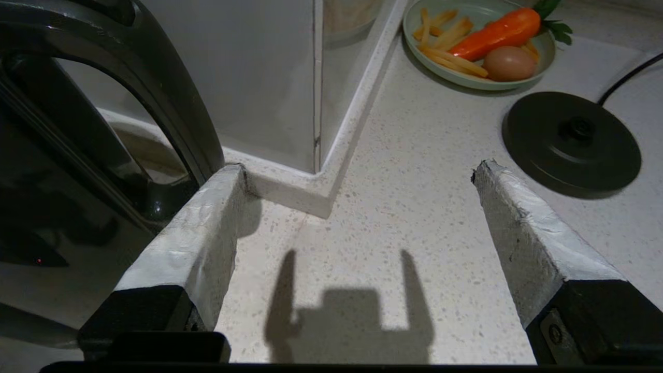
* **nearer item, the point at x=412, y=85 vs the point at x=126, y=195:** The point at x=126, y=195
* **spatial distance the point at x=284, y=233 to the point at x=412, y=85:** 24.2 cm
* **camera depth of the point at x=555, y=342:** 8.5 cm
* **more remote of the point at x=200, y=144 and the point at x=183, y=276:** The point at x=200, y=144
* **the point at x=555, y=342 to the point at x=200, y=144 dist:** 15.4 cm
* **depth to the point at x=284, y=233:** 29.9 cm
